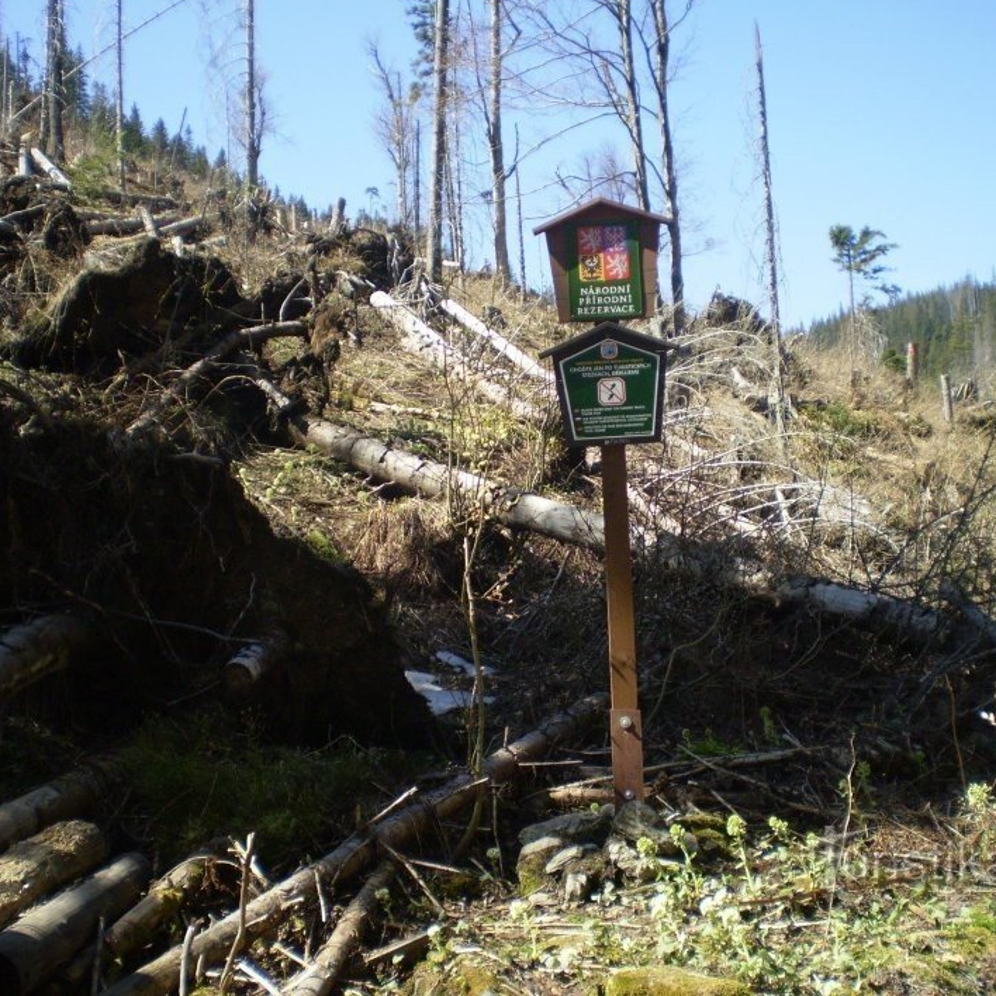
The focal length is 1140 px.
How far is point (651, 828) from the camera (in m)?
5.05
